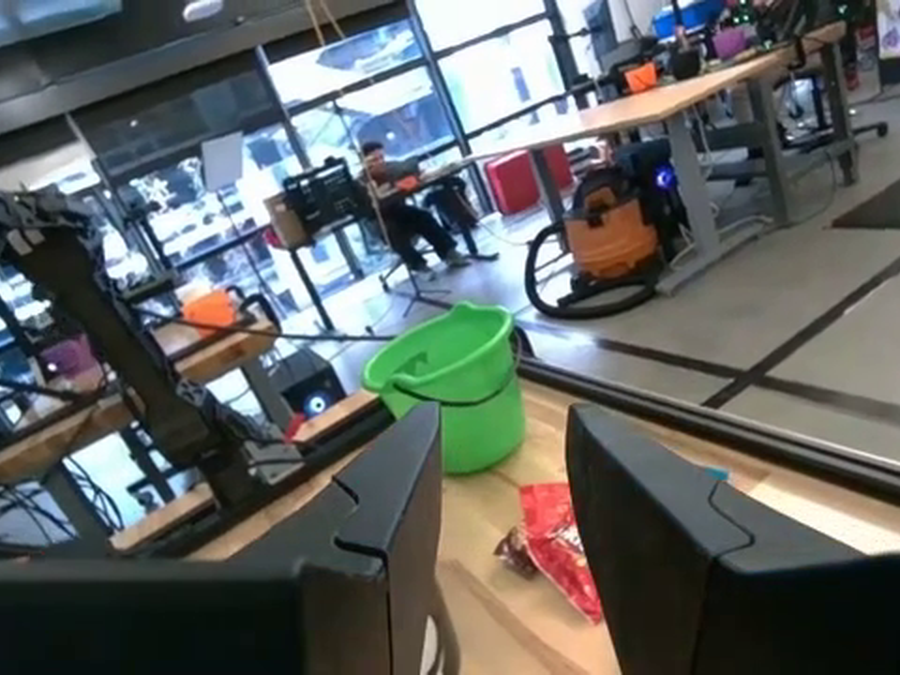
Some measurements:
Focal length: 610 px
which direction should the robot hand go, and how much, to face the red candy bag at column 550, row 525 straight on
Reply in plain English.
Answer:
That's 6 cm to the right and 25 cm down.
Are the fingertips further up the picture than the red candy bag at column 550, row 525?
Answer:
Yes.
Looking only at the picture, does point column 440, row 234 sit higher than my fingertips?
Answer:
Yes.
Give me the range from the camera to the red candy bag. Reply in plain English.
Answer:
48 cm or so.
